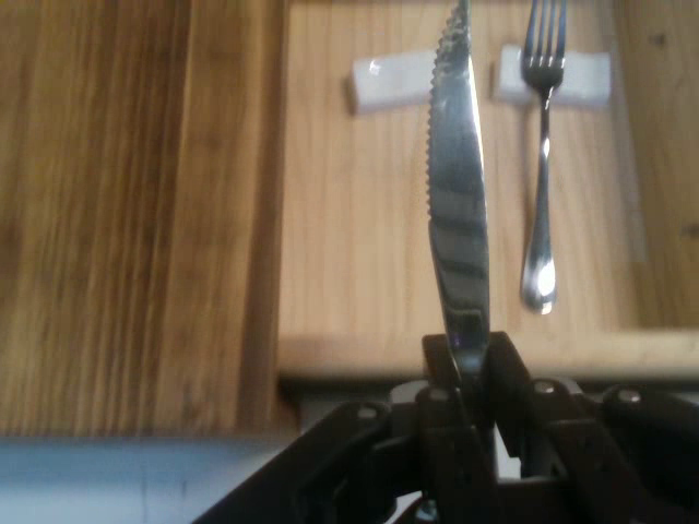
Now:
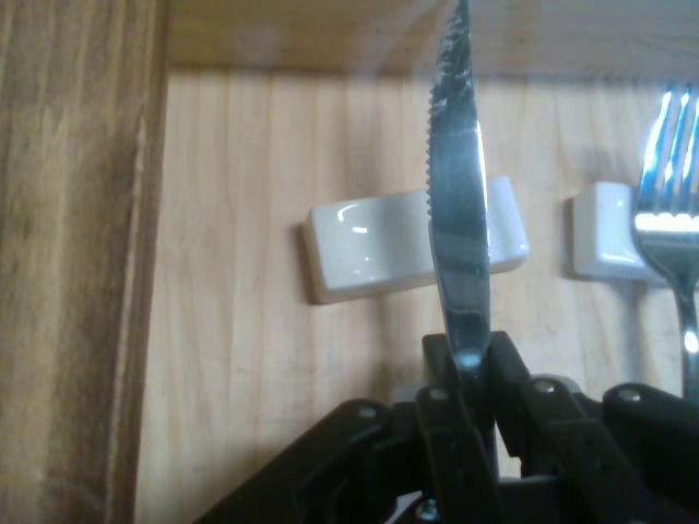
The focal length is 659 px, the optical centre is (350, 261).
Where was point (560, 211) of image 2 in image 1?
[488, 70]
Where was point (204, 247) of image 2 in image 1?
[297, 91]
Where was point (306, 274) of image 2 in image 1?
[349, 103]
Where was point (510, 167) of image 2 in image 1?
hidden
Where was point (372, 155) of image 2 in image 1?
[386, 43]
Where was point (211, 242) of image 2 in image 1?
[300, 89]
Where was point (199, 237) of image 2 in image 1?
[294, 86]
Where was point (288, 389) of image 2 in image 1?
[341, 157]
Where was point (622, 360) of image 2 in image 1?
[517, 143]
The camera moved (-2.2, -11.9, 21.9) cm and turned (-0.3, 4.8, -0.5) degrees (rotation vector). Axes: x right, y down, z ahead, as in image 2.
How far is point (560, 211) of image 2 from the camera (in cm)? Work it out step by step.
In image 1: (488, 70)
Lens distortion: small
With the camera's turn undone = (488, 70) rotated by (0.3, -4.8, 0.5) degrees = (433, 70)
Parallax in y = 70 - 211 = -141 px
Pixels from centre = 70 - 261 = -191 px
Depth = (focal length * move down - pixels from centre * move ahead) / parallax = (659 * (-11.9) - (-191) * 21.9) / (-141) = (-7842.1 - (-4182.9)) / (-141) = -3659.2 / (-141) = 26.0 cm
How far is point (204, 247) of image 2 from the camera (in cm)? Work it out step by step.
In image 1: (297, 91)
Lens distortion: small
With the camera's turn undone = (297, 91) rotated by (0.3, -4.8, 0.5) degrees = (242, 85)
Parallax in y = 85 - 247 = -162 px
Pixels from centre = 85 - 261 = -176 px
Depth = (focal length * move down - pixels from centre * move ahead) / parallax = (659 * (-11.9) - (-176) * 21.9) / (-162) = (-7842.1 - (-3854.4)) / (-162) = -3987.7 / (-162) = 24.6 cm
